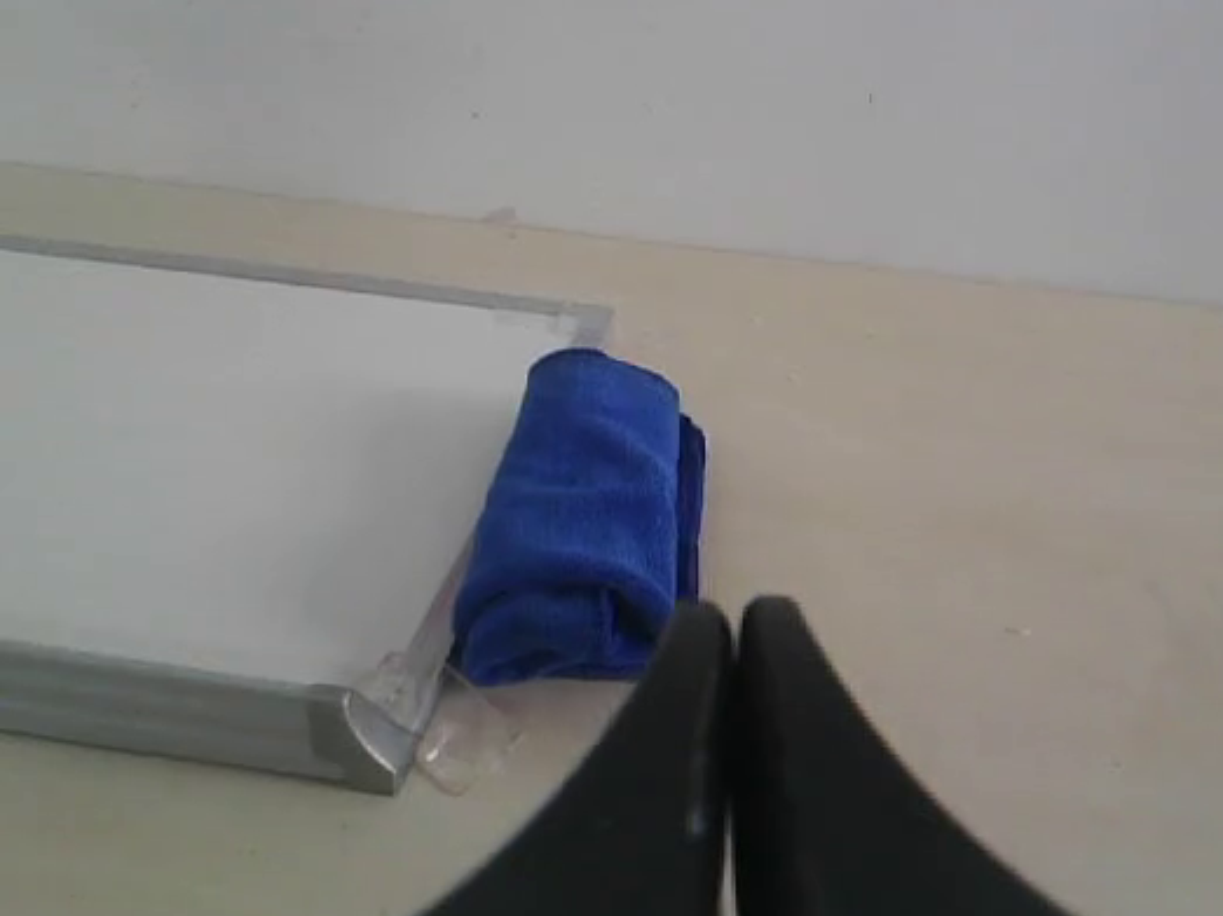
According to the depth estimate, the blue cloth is three hundred eighty-five millimetres from the camera.
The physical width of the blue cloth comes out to seventy-seven millimetres.
